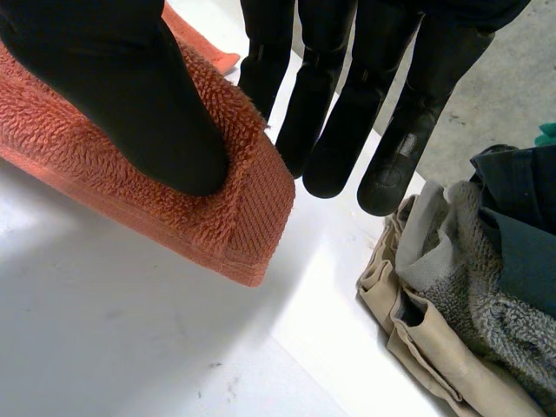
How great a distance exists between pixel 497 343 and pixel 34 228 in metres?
0.226

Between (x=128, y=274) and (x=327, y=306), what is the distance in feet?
0.398

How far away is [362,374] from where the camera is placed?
19.2 cm

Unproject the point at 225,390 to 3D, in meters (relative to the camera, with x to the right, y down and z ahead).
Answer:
(-0.020, 0.075, 0.138)

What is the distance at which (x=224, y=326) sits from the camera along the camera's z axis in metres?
0.157

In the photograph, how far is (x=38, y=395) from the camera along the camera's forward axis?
0.102 meters

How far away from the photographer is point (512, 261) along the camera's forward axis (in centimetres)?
16.6

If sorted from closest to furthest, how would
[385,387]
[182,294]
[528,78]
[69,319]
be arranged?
[69,319] < [182,294] < [385,387] < [528,78]

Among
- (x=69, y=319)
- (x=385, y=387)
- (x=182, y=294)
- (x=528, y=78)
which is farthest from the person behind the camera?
(x=528, y=78)

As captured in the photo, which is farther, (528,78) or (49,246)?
(528,78)

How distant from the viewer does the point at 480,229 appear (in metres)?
0.239

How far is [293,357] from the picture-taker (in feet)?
0.558

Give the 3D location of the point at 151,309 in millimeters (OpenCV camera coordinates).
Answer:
(-51, 43, 141)

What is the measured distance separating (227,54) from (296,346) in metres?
0.313

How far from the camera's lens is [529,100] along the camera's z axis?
532mm

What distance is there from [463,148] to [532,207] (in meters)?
0.452

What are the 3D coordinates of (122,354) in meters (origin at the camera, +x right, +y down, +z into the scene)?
(-0.055, 0.054, 0.123)

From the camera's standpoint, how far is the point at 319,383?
16.9 cm

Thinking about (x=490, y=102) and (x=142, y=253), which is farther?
(x=490, y=102)

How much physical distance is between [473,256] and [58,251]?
0.226m

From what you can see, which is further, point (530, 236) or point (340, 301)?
point (340, 301)

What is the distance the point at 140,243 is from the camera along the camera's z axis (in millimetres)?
158

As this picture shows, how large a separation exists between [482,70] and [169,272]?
23.47 inches
